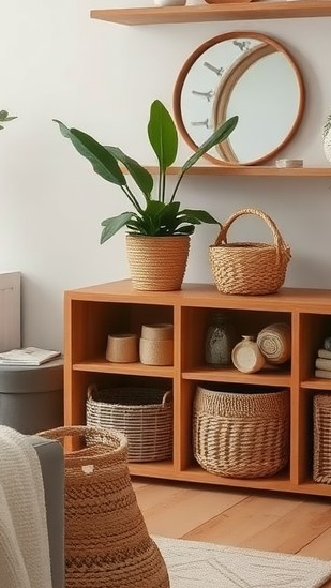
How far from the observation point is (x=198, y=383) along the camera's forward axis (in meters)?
4.27

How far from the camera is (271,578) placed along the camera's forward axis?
10.5 feet

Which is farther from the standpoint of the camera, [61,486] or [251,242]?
[251,242]

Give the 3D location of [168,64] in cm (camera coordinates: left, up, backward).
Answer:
(-1, 82, -447)

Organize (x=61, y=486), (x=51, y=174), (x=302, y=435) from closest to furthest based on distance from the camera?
(x=61, y=486)
(x=302, y=435)
(x=51, y=174)

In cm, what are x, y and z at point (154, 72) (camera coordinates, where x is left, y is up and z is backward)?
(4, 79, -450)

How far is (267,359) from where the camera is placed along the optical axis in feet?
13.3

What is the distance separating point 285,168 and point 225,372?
687mm

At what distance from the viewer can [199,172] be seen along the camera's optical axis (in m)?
4.26

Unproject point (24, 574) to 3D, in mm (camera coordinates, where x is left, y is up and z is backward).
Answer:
(230, -456, -2084)

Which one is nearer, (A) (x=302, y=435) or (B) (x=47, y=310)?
(A) (x=302, y=435)

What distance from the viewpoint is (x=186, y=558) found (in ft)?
11.0

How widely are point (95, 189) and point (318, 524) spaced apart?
1.55m

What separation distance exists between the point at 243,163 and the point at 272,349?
71 cm

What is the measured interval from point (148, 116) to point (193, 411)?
3.59 feet

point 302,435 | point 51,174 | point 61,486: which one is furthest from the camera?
point 51,174

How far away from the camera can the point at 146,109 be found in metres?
4.51

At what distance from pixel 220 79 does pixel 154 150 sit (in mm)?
392

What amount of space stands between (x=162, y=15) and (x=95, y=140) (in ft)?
1.61

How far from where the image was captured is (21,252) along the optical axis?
4779 mm

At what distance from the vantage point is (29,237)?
476 centimetres

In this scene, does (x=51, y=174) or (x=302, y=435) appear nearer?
(x=302, y=435)

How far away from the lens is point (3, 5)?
472 cm
